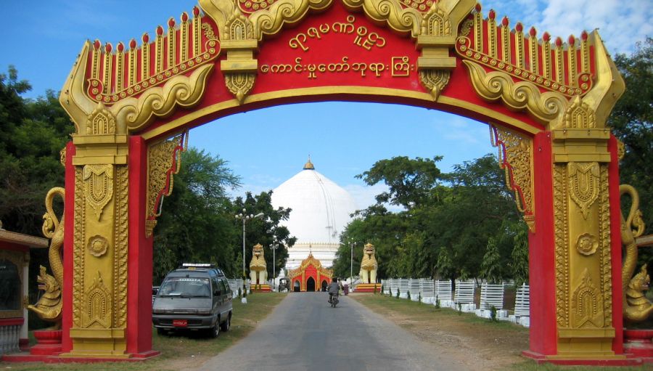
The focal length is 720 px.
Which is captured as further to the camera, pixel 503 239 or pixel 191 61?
pixel 503 239

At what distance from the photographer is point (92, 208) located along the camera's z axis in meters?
12.6

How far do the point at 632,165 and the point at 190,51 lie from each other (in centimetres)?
1321

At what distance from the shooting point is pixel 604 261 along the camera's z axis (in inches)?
478

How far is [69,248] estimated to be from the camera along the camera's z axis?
12.7m

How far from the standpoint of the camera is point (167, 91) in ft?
41.9

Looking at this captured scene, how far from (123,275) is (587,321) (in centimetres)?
787

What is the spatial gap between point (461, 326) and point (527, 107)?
9.91 m

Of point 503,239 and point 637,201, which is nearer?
point 637,201

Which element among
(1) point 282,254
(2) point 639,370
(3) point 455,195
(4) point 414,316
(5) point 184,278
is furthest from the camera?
(1) point 282,254

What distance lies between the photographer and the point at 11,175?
2003 cm

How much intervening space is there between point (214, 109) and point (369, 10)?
3.27 m

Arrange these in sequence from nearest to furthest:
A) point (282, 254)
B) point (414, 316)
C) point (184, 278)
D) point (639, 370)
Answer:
point (639, 370) → point (184, 278) → point (414, 316) → point (282, 254)

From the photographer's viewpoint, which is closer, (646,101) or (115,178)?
(115,178)

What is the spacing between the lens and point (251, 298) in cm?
4188

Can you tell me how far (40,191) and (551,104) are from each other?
557 inches

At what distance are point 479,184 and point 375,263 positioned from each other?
81.3 feet

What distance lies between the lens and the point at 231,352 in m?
14.6

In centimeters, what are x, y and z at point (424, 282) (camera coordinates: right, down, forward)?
(514, 508, 3775)

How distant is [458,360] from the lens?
13.0m

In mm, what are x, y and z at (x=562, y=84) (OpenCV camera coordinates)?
(4163, -1778, 12734)

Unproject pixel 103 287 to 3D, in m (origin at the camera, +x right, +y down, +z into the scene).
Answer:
(-3.82, 1.75, 12.38)

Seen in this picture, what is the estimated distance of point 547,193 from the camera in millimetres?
12359
